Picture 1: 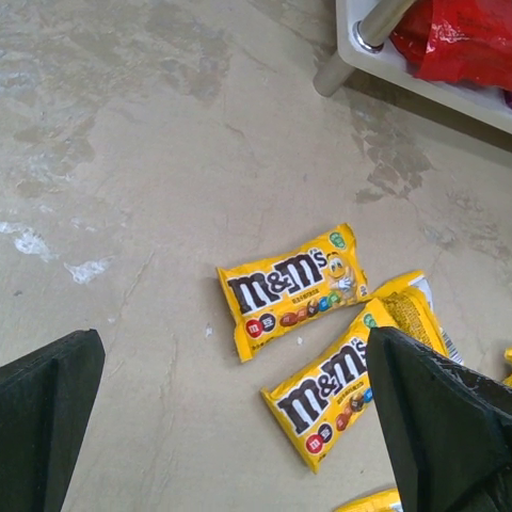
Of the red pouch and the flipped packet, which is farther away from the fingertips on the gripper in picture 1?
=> red pouch
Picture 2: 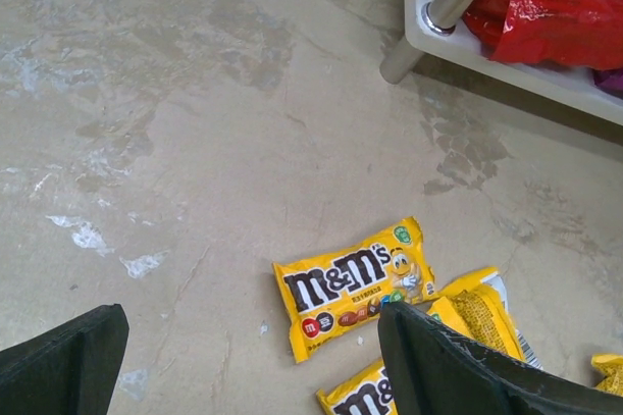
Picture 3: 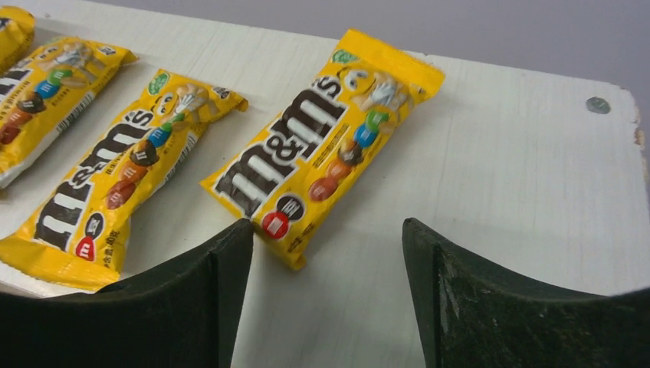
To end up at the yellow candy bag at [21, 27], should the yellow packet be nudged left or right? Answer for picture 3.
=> left
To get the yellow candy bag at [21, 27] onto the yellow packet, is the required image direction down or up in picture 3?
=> down
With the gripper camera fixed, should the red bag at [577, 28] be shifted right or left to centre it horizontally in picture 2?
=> left
